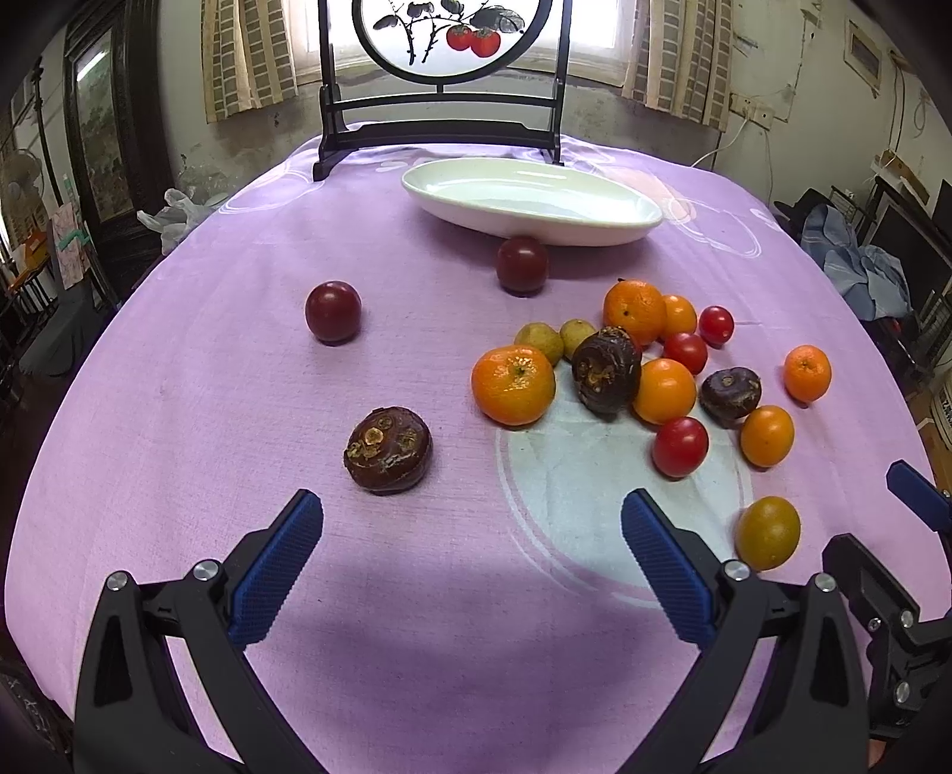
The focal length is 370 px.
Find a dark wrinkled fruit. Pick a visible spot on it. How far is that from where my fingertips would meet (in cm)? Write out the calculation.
Where the fingertips would meet: pixel (470, 488), depth ≈ 13.1 cm
Dark wrinkled fruit: pixel (388, 455), depth ≈ 15.6 cm
Forward = object depth - fingertip depth = 15.6 - 13.1 = 2.5 cm
Right of the fingertips ≈ -3.6 cm
Down from the fingertips ≈ -0.7 cm
Total distance = sqrt(forward^2 + right^2 + down^2) = sqrt(2.5^2 + (-3.6)^2 + (-0.7)^2) = 4.4 cm
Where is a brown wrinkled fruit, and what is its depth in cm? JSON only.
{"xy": [729, 393], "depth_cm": 18.0}
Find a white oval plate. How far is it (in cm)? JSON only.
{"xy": [500, 197], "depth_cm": 35.8}
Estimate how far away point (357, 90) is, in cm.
80.8
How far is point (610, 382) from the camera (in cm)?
17.4
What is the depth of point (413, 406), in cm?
19.8
